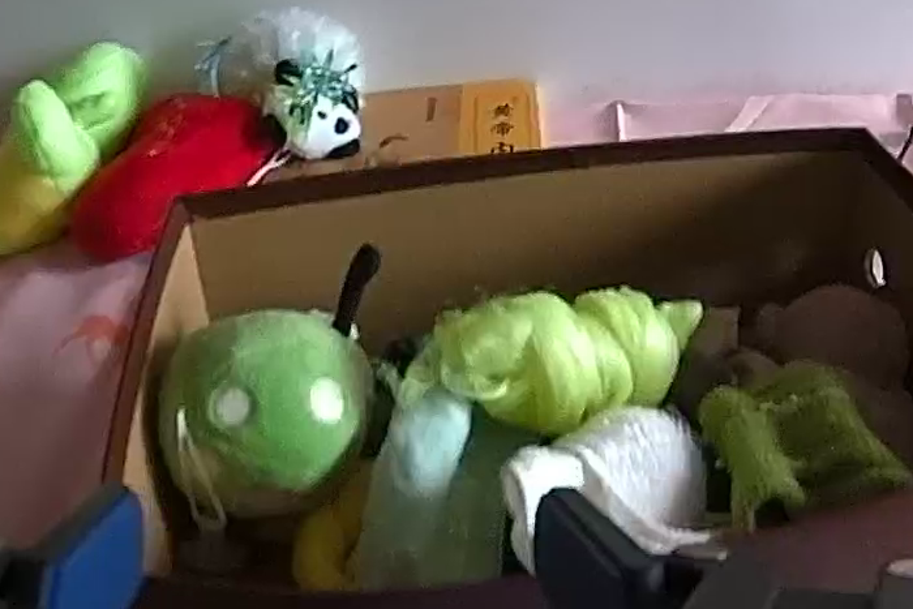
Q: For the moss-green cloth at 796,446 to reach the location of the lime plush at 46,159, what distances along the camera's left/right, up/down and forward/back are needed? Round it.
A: left: 13 inches, then up: 5 inches, then forward: 11 inches
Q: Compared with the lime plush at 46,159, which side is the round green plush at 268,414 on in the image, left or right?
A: right
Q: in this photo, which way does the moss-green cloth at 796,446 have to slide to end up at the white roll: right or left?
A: left
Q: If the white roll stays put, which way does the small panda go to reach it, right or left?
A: right
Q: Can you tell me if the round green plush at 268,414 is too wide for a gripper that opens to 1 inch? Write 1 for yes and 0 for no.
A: 1
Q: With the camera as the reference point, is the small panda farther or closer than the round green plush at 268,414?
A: farther
